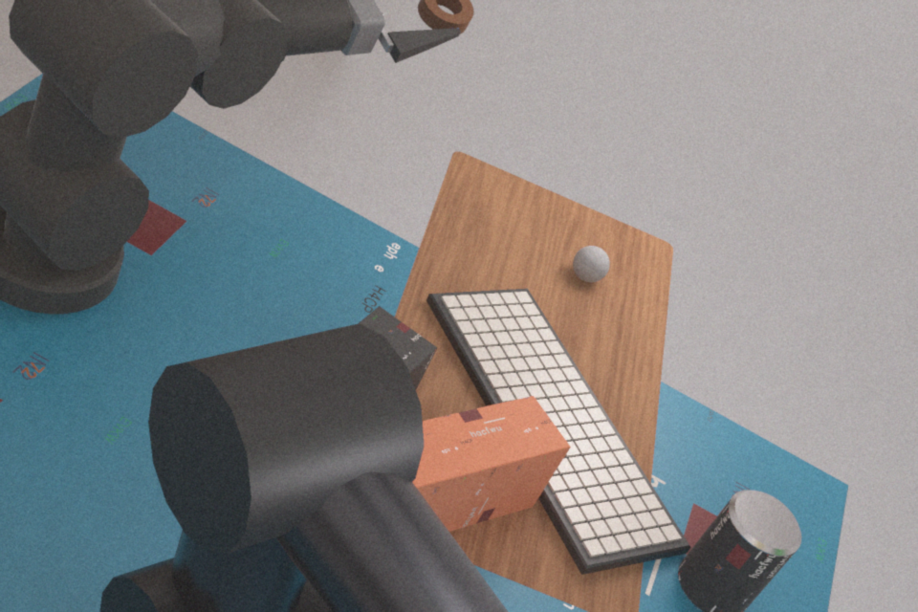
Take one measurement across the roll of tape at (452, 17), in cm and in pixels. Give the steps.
True size ≈ 5.7 cm
Endpoints: (421, 17), (471, 17)
Size in pixels = 471 - 421 = 50 px
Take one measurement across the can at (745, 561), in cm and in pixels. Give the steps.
True size ≈ 7.2 cm
Endpoints: (707, 528), (769, 581)
Size in pixels = √((769 - 707)² + (581 - 528)²) = 82 px
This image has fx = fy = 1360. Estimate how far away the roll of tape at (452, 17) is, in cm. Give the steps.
Depth = focal length · true size / size in pixels = 1360 · 5.7 / 50 = 155.0 cm
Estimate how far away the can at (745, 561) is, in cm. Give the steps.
Depth = focal length · true size / size in pixels = 1360 · 7.2 / 82 = 119.4 cm
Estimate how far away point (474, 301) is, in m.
1.47
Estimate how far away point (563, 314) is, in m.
1.54
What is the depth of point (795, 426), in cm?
264.3
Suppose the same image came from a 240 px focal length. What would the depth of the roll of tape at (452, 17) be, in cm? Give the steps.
Depth = focal length · true size / size in pixels = 240 · 5.7 / 50 = 27.4 cm
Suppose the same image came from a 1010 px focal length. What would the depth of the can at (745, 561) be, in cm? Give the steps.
Depth = focal length · true size / size in pixels = 1010 · 7.2 / 82 = 88.7 cm
